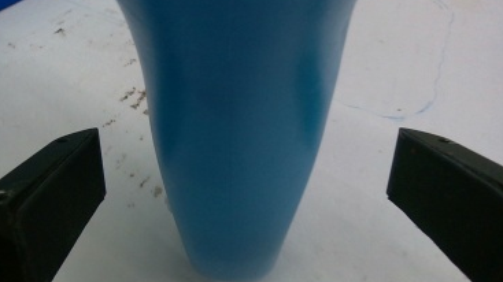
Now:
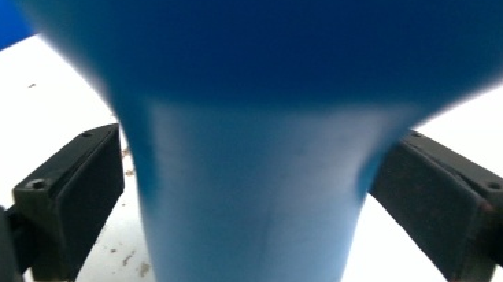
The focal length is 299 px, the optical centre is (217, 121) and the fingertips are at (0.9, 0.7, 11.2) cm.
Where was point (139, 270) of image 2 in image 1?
[153, 192]
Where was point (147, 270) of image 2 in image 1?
[160, 192]
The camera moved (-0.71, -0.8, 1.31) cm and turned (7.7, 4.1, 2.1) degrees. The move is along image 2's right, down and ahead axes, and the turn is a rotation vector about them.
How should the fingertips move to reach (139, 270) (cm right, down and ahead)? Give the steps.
Match in image 1: (153, 192)
Lens distortion: small
Without the rotation = (153, 192) rotated by (-7.7, -4.1, -2.1) degrees = (130, 241)
Disparity in y = 241 − 270 = -29 px
Pixels from centre = 241 − 121 = 120 px
Depth = (focal length × move down − pixels from centre × move ahead) ÷ disparity = (299 × (-0.8) − 120 × 1.31) ÷ (-29) = (-239.2 − 157.2) ÷ (-29) = -396.4 ÷ (-29) = 13.7 cm
Right of the camera = (x − centre x) × depth ÷ focal length = (139 − 217) × 13.7 ÷ 299 = -3.6 cm
Down from the camera = (y − centre y) × depth ÷ focal length = (270 − 121) × 13.7 ÷ 299 = 6.8 cm
From the fingertips = (right, down, depth) − fingertips = (-3.6, 6.8, 13.7) − (0.9, 0.7, 11.2) = (-4.5, 6.1, 2.5) cm
Between the fingers? no
